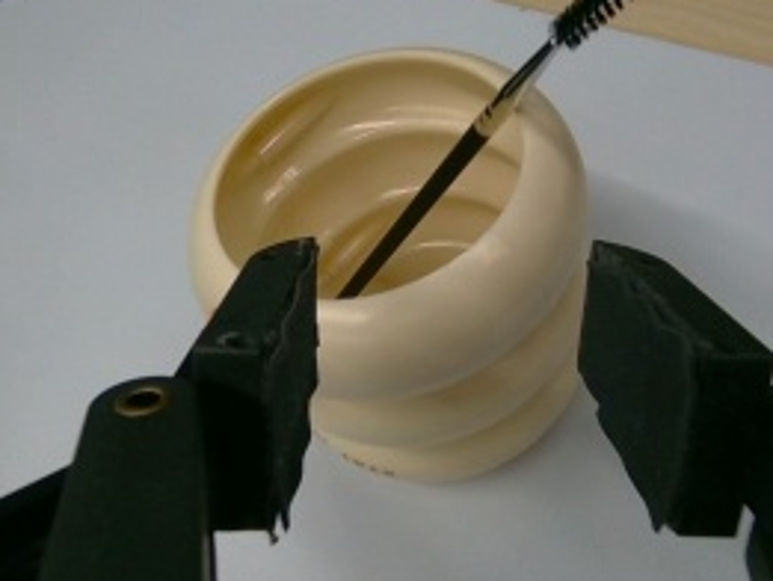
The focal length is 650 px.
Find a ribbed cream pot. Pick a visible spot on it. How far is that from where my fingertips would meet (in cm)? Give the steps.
Where the fingertips would meet: at (437, 277), depth ≈ 11.2 cm
Ribbed cream pot: at (413, 312), depth ≈ 13.9 cm
Forward = object depth - fingertip depth = 13.9 - 11.2 = 2.7 cm
Right of the fingertips ≈ -0.3 cm
Down from the fingertips ≈ 0.9 cm
Straight-line distance = sqrt(forward^2 + right^2 + down^2) = sqrt(2.7^2 + (-0.3)^2 + 0.9^2) = 2.9 cm
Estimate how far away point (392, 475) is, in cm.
20.6
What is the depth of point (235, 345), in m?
0.072
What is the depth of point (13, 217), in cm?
34.3
